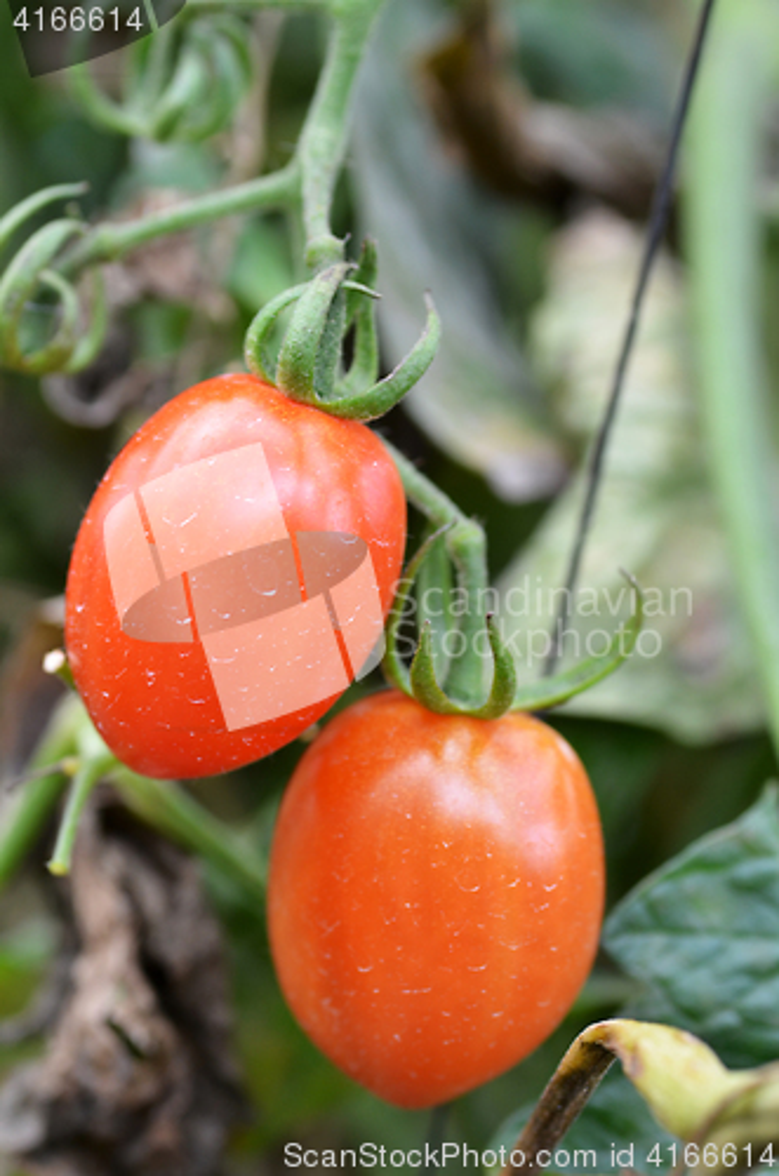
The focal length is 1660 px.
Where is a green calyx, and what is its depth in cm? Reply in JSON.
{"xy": [493, 655], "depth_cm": 22.2}
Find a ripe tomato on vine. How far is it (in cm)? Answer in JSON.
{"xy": [434, 894], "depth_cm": 22.6}
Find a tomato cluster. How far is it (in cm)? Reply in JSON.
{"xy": [384, 786], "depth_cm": 22.8}
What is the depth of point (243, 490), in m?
0.201
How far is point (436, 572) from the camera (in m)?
0.239
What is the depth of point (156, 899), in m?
0.324
